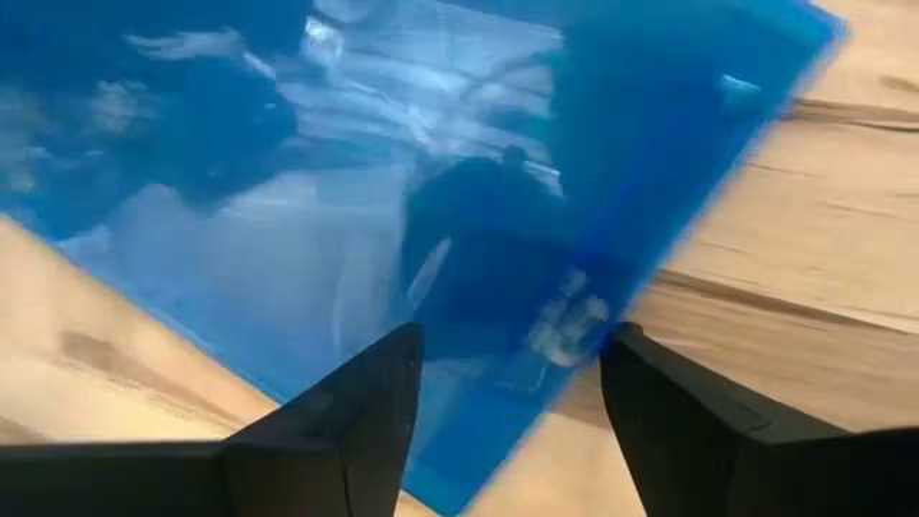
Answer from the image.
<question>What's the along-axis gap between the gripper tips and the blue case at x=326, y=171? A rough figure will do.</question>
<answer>Roughly 0.02 m ahead of the tips.</answer>
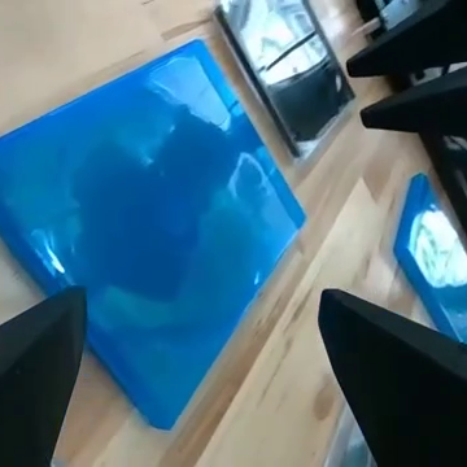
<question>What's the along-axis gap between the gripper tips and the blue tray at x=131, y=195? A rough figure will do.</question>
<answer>Roughly 0.09 m ahead of the tips.</answer>
